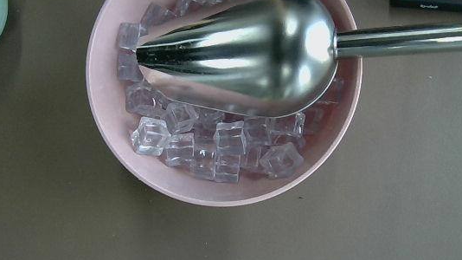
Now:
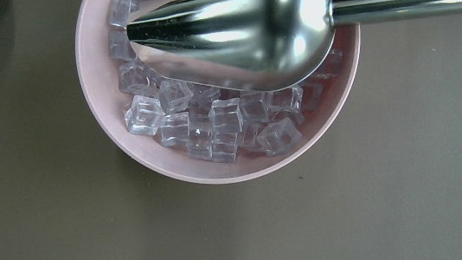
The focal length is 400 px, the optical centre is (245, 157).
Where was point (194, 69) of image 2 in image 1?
[200, 93]
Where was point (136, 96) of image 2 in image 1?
[143, 118]
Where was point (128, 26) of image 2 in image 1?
[137, 49]
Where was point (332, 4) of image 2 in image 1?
[336, 37]
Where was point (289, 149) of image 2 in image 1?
[291, 172]
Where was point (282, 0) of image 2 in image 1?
[289, 32]
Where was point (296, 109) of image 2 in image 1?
[298, 134]
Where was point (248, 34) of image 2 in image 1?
[255, 62]
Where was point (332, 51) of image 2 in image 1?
[335, 79]
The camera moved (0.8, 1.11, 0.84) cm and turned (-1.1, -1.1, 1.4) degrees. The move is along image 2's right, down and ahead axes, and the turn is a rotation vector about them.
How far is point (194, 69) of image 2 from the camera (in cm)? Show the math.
In image 1: (200, 93)
Lens distortion: small
Without the rotation = (200, 93) rotated by (1.1, 1.1, -1.4) degrees = (206, 86)
Disparity in y = 86 − 69 = 17 px
Pixels from centre = 86 − 157 = -71 px
Depth = (focal length × move down − pixels from centre × move ahead) / disparity = (400 × 1.11 − (-71) × 0.84) / 17 = (444 − (-59.64)) / 17 = 503.64 / 17 = 29.6 cm
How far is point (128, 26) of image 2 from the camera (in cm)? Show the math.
In image 1: (137, 49)
Lens distortion: small
Without the rotation = (137, 49) rotated by (1.1, 1.1, -1.4) degrees = (142, 44)
Disparity in y = 44 − 26 = 18 px
Pixels from centre = 44 − 157 = -113 px
Depth = (focal length × move down − pixels from centre × move ahead) / disparity = (400 × 1.11 − (-113) × 0.84) / 18 = (444 − (-94.92)) / 18 = 538.92 / 18 = 29.9 cm
